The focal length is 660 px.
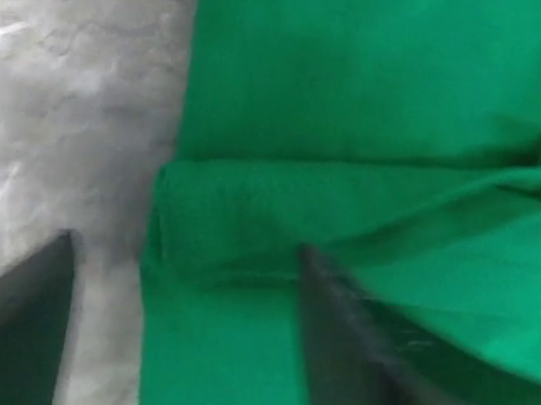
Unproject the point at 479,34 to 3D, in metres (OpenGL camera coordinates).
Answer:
(0.051, 0.041, -0.164)

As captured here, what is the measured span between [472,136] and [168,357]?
0.101 m

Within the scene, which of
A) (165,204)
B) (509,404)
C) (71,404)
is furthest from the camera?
(71,404)

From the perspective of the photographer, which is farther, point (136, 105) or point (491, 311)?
point (491, 311)

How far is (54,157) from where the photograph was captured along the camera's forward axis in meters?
0.157

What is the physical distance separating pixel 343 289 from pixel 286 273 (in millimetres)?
58

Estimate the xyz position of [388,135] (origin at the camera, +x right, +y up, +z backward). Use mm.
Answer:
(30, 17, -170)

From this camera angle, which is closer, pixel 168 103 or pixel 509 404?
pixel 509 404

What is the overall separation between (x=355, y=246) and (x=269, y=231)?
0.022 metres

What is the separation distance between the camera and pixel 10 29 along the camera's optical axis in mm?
141

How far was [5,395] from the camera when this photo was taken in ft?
0.327

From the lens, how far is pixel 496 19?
0.535 ft

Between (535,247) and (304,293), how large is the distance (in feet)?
0.252

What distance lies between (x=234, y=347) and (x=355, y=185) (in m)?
0.059

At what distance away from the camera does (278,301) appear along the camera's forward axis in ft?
0.603

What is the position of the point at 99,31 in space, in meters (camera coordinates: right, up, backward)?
(-0.039, 0.039, -0.146)

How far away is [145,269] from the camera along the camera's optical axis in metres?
0.170

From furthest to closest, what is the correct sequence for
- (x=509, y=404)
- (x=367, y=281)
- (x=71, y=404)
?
(x=71, y=404), (x=367, y=281), (x=509, y=404)

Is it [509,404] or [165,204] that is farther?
[165,204]

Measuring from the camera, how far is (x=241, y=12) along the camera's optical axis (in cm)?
15.0

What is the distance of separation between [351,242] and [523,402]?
10.0cm

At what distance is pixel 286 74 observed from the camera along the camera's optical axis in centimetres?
15.9

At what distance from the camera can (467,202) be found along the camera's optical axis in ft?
0.572
